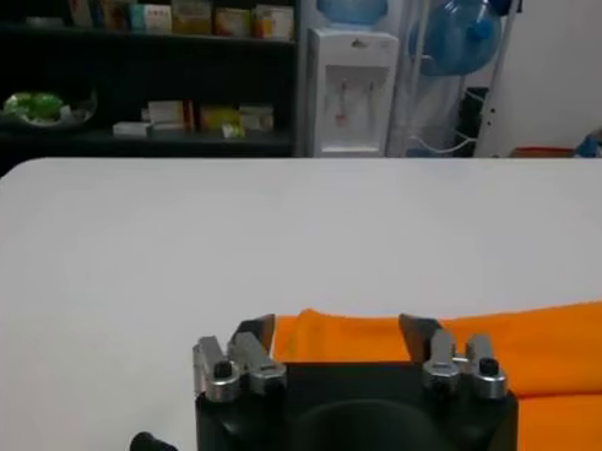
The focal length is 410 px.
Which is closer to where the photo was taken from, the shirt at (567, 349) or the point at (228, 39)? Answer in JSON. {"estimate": "shirt at (567, 349)"}
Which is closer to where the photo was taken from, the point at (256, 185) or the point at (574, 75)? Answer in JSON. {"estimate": "point at (256, 185)"}
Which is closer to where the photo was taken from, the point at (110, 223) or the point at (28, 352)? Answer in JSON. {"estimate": "point at (28, 352)"}
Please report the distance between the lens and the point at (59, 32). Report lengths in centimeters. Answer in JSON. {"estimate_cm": 143.5}
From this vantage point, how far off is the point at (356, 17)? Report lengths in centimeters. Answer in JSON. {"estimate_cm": 144.9}
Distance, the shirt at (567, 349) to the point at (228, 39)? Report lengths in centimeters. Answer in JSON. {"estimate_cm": 146.4}
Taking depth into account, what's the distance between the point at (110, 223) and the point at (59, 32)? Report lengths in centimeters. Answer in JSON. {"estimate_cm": 136.3}
